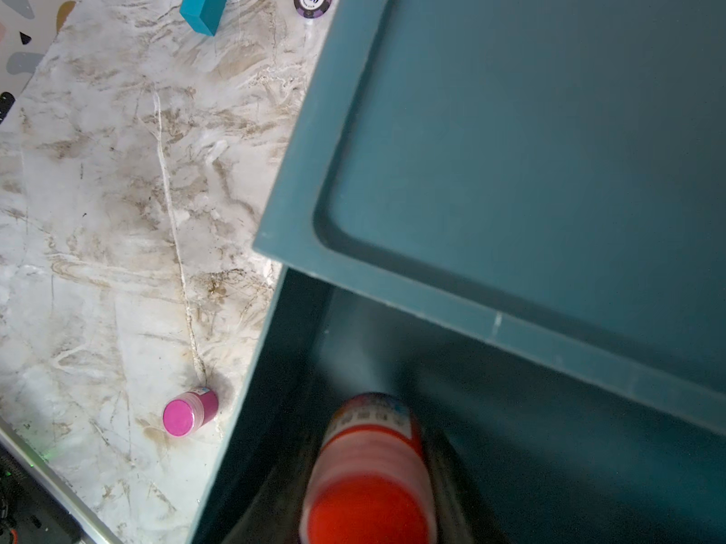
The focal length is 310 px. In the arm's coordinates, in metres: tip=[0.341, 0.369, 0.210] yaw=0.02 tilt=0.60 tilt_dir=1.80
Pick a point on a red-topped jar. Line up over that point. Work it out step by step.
Red-topped jar: at (366, 509)
Spot straight below the gripper: (372, 444)
Gap right in the image ≈ 0.003 m
Gap up in the image ≈ -0.001 m
Image right, in the arm's axes = (cos(yaw), sin(yaw)) = (cos(0.02), sin(0.02)) = (1.000, 0.020)
Image up, in the arm's axes = (-sin(yaw), cos(yaw)) = (-0.020, 1.000)
Move = gap right × image right + gap up × image up = 0.003 × (1.000, 0.020) + (-0.001) × (-0.020, 1.000) = (0.003, -0.001) m
Target = tip + move = (0.341, 0.369) + (0.003, -0.001) = (0.344, 0.368) m
Distance to move = √(0.003² + (-0.001)²) = 0.003 m
Lined up before moving (within 0.02 m)? 0.003 < 0.02, so yes
